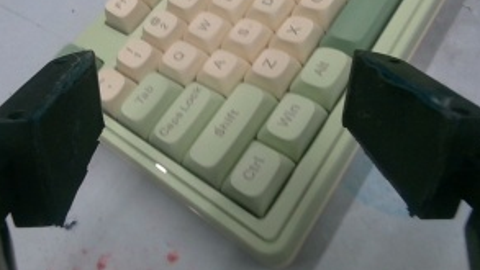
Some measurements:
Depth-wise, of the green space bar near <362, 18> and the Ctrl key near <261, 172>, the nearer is the Ctrl key.
